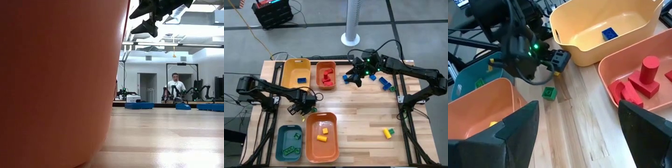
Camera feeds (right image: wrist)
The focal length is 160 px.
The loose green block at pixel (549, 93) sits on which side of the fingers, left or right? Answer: left
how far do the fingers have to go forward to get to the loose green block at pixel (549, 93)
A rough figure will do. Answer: 31 cm
